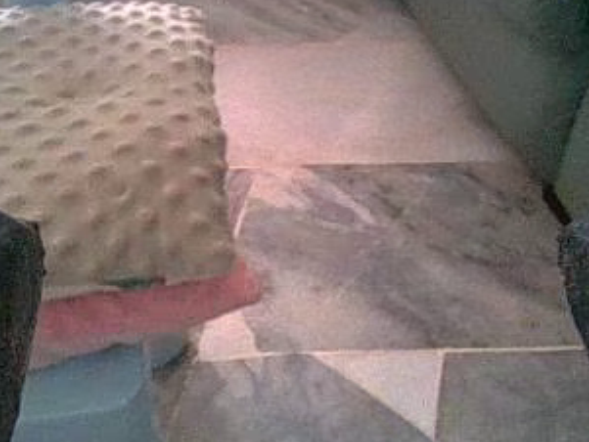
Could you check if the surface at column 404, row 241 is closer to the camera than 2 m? yep
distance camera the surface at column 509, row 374 0.845 m
